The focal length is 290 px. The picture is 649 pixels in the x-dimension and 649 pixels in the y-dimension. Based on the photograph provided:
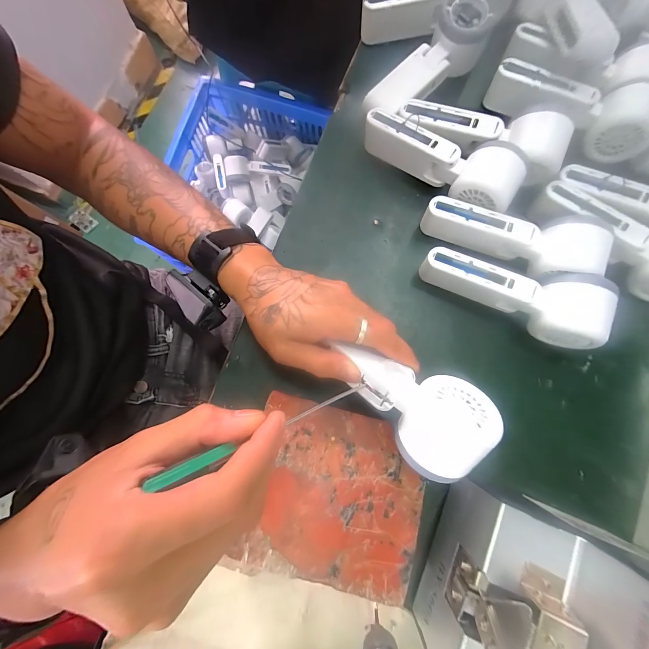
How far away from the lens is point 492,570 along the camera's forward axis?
0.189 meters

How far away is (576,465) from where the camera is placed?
10.78 inches

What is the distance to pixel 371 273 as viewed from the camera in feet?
1.005

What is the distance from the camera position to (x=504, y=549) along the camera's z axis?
0.633ft

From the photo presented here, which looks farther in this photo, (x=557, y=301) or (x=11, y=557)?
(x=557, y=301)

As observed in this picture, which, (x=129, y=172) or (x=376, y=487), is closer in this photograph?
(x=376, y=487)

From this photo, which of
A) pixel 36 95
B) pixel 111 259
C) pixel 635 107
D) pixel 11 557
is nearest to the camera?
pixel 11 557

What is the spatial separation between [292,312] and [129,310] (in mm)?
242

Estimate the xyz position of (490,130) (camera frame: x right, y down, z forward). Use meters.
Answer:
(0.164, -0.192, 0.289)

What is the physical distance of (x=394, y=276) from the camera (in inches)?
12.04

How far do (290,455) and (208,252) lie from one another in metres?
0.186

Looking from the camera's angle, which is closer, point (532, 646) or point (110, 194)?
point (532, 646)

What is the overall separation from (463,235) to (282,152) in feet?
1.978

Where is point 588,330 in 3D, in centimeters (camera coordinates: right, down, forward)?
(21.7, 0.5, 24.0)

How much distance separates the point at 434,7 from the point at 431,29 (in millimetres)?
24

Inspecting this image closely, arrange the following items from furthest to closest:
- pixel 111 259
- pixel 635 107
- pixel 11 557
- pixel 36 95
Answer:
pixel 111 259 > pixel 635 107 > pixel 36 95 > pixel 11 557

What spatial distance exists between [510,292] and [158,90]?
1464 mm

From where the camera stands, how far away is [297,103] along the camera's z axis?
68.5cm

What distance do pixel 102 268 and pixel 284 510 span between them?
35.3 cm

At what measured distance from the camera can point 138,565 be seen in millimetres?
108

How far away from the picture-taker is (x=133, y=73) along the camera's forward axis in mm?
1091

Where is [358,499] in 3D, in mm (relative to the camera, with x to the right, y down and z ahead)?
(27, 139, 232)

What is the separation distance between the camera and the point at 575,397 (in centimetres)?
28.7
